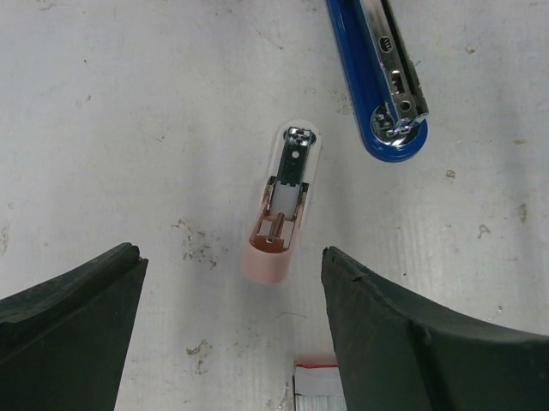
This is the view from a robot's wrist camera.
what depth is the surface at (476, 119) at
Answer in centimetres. 23.1 cm from the camera.
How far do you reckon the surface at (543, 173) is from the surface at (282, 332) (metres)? Close to 0.178 m.
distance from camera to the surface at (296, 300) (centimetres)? 22.6 cm, roughly.
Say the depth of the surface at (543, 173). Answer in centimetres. 22.6 cm, roughly.
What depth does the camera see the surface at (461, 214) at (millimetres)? Maybe 226 mm.
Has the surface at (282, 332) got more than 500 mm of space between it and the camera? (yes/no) No.
